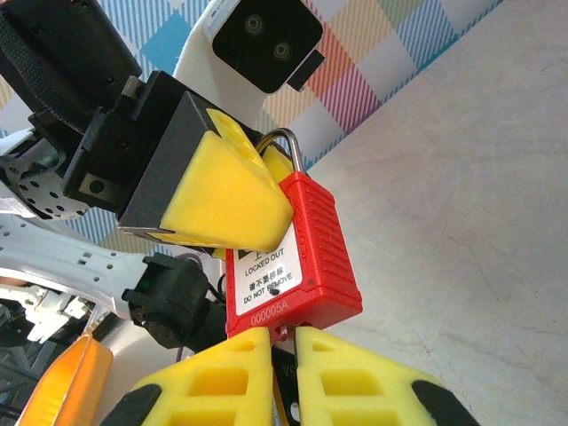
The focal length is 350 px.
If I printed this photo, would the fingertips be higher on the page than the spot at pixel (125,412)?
yes
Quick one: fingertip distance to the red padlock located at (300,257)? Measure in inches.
0.9 inches
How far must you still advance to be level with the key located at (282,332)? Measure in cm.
0.5 centimeters
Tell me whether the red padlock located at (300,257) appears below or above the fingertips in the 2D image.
above
